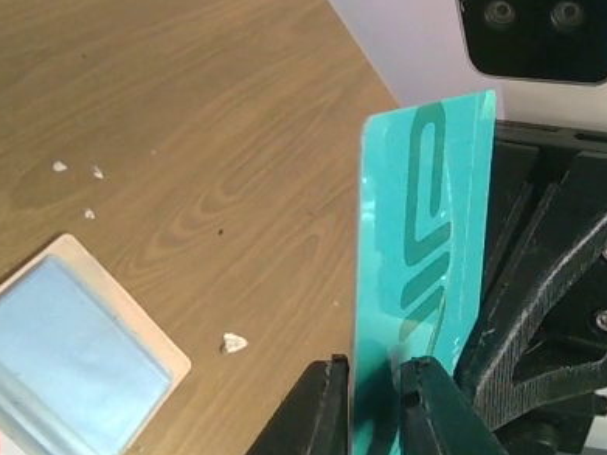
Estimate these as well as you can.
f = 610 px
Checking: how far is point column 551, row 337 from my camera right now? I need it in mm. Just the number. 163
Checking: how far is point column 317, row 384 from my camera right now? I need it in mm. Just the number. 83
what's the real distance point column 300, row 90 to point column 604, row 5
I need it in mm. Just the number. 399
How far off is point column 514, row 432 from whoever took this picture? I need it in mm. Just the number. 387
